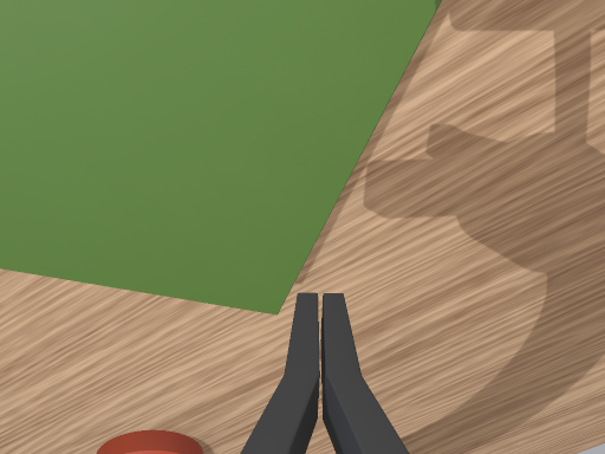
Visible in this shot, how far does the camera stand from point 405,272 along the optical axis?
31.9cm

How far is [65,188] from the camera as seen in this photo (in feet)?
0.681

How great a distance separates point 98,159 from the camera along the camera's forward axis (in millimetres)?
201

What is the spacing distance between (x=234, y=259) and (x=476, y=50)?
156 mm

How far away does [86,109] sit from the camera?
7.39 inches

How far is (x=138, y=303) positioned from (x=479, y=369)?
0.278 m

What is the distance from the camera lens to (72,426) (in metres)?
0.374

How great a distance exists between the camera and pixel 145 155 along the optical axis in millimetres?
203

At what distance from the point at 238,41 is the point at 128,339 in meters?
0.222

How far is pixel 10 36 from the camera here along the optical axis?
0.552ft

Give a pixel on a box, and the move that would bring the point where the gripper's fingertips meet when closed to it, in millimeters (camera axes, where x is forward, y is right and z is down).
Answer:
[188, 136], offset (98, -51, -57)

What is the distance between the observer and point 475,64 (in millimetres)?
235

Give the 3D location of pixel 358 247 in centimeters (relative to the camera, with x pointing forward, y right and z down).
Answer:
(29.9, 3.5, 1.3)

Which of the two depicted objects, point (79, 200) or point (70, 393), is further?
point (70, 393)

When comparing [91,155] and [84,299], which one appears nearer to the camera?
[91,155]

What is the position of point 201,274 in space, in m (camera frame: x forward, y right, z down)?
(0.249, -0.052, 0.025)

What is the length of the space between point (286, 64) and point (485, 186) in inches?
6.01

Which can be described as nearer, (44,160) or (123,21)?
(123,21)
